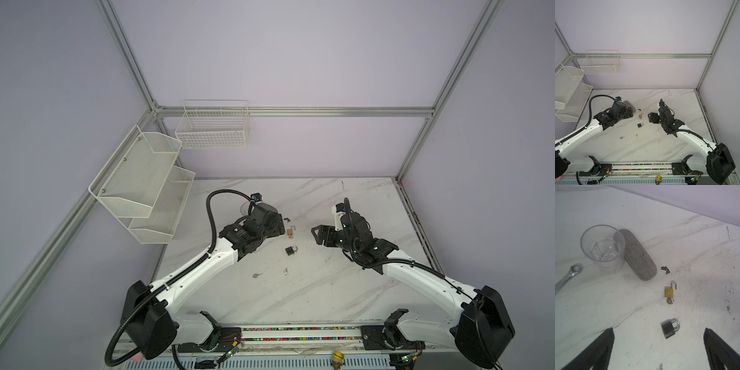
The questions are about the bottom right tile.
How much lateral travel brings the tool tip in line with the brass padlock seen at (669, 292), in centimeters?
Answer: right 3.1 cm
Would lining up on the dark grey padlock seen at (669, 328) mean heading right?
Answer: yes
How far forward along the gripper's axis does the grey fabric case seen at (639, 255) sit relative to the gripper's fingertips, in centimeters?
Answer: approximately 22.0 cm
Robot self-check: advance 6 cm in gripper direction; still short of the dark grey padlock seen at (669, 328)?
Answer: yes
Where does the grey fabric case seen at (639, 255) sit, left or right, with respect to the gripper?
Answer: left
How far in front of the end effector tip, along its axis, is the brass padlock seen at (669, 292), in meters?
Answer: approximately 0.193 m
